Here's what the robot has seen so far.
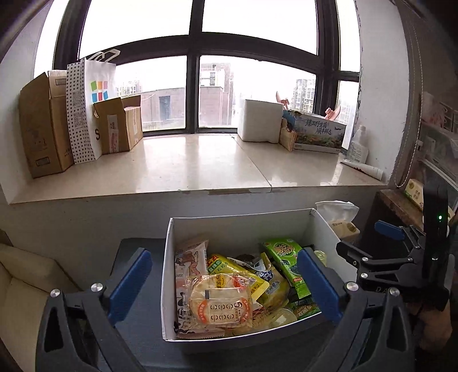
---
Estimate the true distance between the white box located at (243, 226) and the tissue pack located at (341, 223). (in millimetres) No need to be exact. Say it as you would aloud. Two hundred forty-five millimetres.
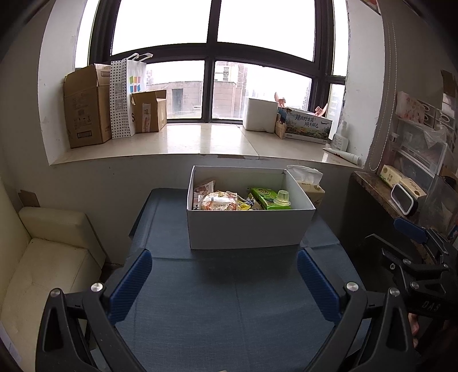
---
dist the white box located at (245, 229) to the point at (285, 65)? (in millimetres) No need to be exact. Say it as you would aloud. One thousand forty-one millimetres.
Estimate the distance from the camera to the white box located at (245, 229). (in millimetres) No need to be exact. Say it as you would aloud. Three hundred seventy-six millimetres.
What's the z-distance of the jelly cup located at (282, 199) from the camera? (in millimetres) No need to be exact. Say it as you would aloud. Four hundred fifty-five millimetres.
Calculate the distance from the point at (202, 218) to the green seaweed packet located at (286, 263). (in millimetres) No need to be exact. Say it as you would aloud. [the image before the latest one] One hundred sixty-seven millimetres.
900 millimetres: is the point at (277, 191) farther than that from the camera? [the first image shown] No.
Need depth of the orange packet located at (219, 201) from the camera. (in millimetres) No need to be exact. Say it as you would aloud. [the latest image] Four hundred five millimetres.
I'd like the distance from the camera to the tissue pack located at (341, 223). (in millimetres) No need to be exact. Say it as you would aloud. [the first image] Three hundred fifty-five millimetres.
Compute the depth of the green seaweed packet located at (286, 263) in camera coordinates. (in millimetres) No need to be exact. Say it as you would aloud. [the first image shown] Two hundred seventy-seven millimetres.
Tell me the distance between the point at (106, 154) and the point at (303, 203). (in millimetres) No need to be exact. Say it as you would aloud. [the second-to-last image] Seven hundred seven millimetres.
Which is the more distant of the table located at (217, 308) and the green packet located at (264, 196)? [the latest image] The green packet.
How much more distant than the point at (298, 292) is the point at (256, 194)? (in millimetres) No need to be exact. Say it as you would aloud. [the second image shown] One hundred eighty-two millimetres.
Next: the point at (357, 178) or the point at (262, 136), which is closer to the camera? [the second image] The point at (357, 178).
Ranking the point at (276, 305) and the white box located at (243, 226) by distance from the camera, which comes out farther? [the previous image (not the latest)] The white box located at (243, 226).
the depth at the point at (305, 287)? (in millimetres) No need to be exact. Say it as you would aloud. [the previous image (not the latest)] Two hundred thirty millimetres.
